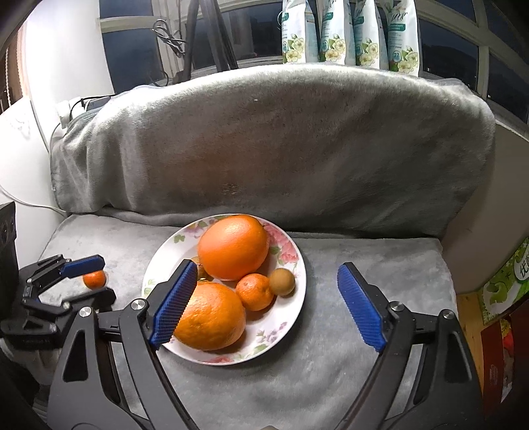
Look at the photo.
Operator: If the large orange seen at column 233, row 246 is your reference, is the flowered plate seen at column 287, row 317 up or down in this image?
Robot: Down
Operator: Is the brownish longan narrow enough for a parallel gripper with a 1.3 centimetres stroke?
Robot: No
